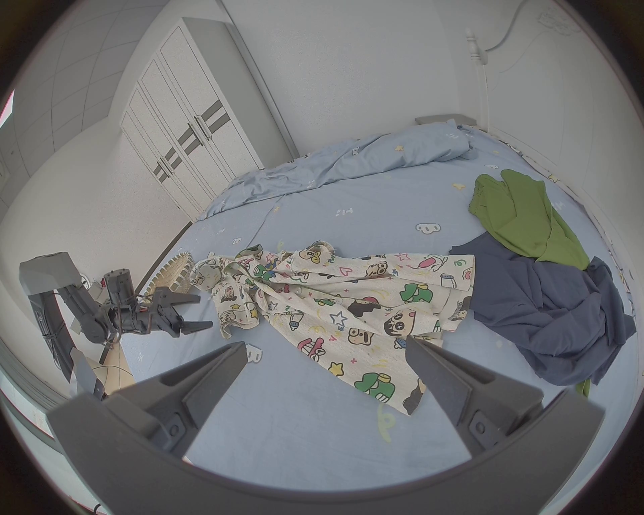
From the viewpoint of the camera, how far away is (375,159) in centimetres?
57.6

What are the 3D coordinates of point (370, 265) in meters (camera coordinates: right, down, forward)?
(0.086, 0.013, 0.302)

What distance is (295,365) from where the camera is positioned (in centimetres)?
24.7

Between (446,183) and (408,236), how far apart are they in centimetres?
24.8

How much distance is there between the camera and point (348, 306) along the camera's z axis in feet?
0.895

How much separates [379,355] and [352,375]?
1.74 inches

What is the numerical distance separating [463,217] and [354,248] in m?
0.260

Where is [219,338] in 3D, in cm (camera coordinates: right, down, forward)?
(-22.7, 17.9, 33.4)

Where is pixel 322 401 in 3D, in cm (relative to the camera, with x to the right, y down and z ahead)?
(0.2, 19.5, 19.8)

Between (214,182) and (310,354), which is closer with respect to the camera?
(310,354)

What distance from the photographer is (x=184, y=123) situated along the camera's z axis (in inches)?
39.59

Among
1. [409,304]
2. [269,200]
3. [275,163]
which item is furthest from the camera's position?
[275,163]

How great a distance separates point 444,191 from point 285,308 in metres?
0.486

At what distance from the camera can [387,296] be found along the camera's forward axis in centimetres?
26.8

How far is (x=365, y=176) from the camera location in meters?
0.592

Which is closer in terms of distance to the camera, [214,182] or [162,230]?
[214,182]

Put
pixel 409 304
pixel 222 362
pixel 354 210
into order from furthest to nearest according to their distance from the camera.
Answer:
pixel 354 210 → pixel 409 304 → pixel 222 362

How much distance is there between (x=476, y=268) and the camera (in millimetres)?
226

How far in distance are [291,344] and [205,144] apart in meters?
1.710

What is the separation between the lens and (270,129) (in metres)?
1.322

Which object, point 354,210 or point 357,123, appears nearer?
point 354,210

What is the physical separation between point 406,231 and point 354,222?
5.16 inches

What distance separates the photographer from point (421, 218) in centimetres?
36.2
